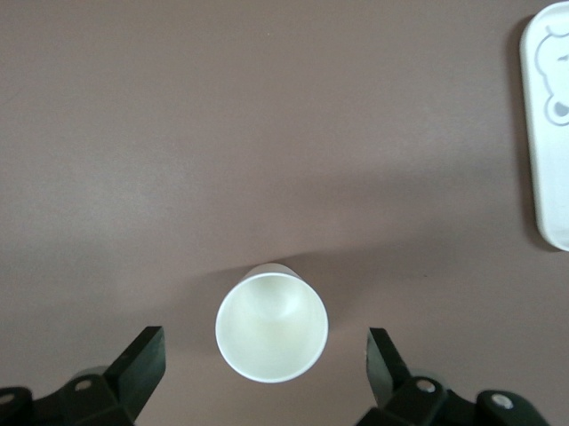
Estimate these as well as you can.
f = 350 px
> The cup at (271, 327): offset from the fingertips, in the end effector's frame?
left: 0.004 m; down: 0.049 m; forward: 0.140 m
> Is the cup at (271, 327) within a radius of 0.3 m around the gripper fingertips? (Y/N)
Y
